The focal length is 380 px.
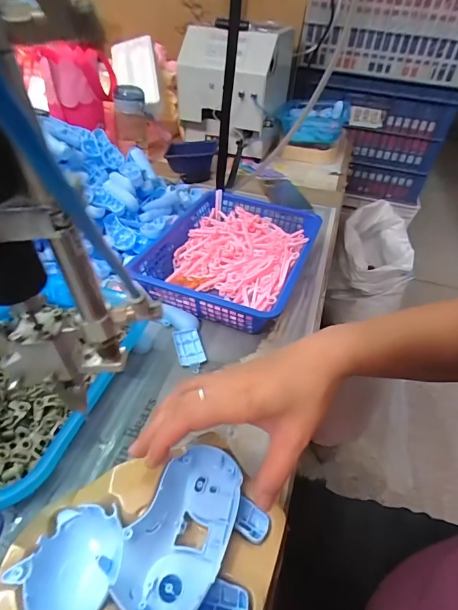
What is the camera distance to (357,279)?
1.145 metres

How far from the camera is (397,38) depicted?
4.230 feet

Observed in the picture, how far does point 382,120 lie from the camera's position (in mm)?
1384

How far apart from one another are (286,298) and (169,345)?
157mm

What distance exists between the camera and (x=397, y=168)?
1.450 meters

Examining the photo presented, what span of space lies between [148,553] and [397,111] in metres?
1.552

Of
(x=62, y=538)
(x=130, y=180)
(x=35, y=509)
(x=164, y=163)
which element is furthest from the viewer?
(x=164, y=163)

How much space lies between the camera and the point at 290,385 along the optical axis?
281mm

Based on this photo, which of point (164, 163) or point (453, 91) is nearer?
point (164, 163)

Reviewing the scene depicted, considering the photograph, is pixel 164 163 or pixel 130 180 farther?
pixel 164 163

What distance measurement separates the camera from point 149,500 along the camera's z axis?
289 millimetres

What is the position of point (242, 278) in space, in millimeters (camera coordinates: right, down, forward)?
(20, -39, 554)

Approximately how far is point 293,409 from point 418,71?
57.13 inches

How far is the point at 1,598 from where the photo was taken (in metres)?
0.242

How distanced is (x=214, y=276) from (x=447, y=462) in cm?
96.2

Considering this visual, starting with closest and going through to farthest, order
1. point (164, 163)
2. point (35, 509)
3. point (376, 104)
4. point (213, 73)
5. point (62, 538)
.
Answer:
1. point (62, 538)
2. point (35, 509)
3. point (213, 73)
4. point (164, 163)
5. point (376, 104)

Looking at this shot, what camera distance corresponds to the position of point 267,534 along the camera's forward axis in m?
0.293

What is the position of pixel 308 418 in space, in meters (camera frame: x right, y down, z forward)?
(0.057, 0.082, 0.275)

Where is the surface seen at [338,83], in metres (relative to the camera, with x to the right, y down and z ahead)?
(0.386, -0.778, 1.338)

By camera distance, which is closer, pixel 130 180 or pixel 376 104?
pixel 130 180

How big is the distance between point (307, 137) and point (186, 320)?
698 millimetres

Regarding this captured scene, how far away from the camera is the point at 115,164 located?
2.090ft

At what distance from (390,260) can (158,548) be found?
1233 mm
